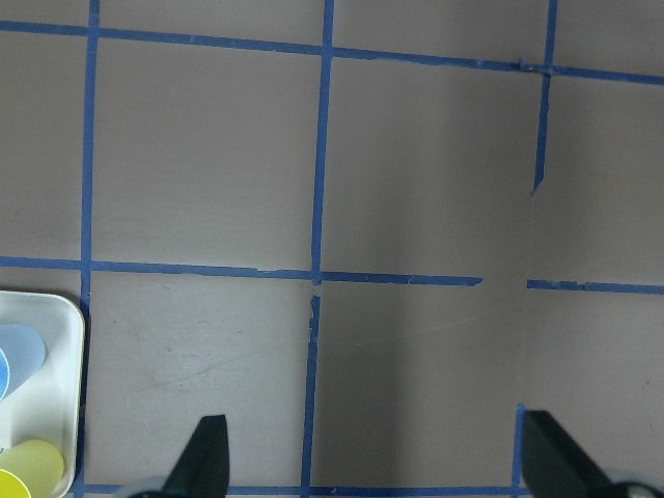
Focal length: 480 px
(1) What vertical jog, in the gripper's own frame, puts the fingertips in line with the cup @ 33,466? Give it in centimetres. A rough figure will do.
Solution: 18 centimetres down
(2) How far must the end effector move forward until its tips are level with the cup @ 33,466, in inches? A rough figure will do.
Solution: 11 inches
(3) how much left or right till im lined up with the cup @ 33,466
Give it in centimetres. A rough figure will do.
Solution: 30 centimetres left
